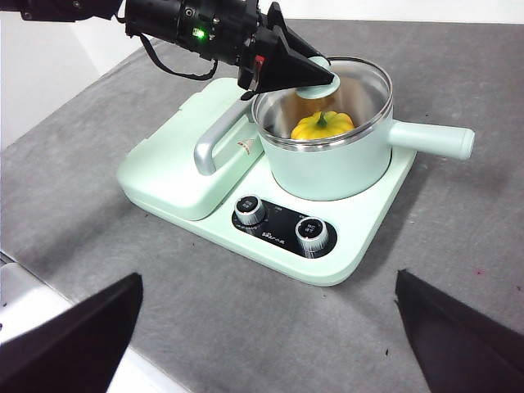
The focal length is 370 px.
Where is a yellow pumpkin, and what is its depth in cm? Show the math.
Location: (324, 124)
Endpoints: (294, 128), (351, 120)
Apparent span = sqrt((351 - 294)**2 + (128 - 120)**2) = 58 px
True span ~ 6.9 cm
Distance = focal length * true span / apparent span = 370 * 6.9 / 58 = 44.0 cm
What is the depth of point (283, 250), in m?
0.405
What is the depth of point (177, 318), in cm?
44.1
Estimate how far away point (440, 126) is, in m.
0.383
